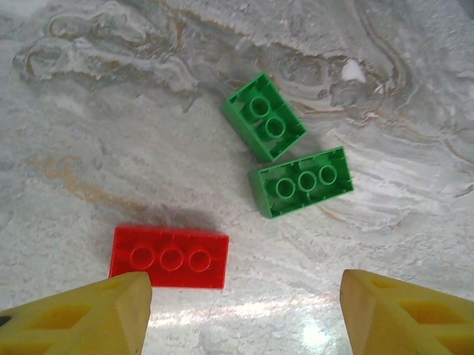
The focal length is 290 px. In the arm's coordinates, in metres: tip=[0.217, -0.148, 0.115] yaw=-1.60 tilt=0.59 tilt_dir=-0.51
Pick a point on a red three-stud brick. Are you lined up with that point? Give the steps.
Red three-stud brick: at (170, 257)
Going straight down, the gripper lands at: (204, 247)
Offset right in the picture ≈ -0.019 m
Offset up in the picture ≈ -0.006 m
Picture right, in the arm's axes = (cos(yaw), sin(yaw)) = (cos(-1.60), sin(-1.60)) = (-0.029, -1.000)
Picture up, in the arm's axes = (-sin(yaw), cos(yaw)) = (1.000, -0.029)
Move = offset right · picture right + offset up · picture up = -0.019 · (-0.029, -1.000) + (-0.006) · (1.000, -0.029) = (-0.005, 0.019) m
Target = tip + move = (0.217, -0.148) + (-0.005, 0.019) = (0.212, -0.129) m
Length of the move = √((-0.005)² + 0.019²) = 0.01965 m
Lined up (within 0.02 m)? 0.01965 < 0.02, so yes
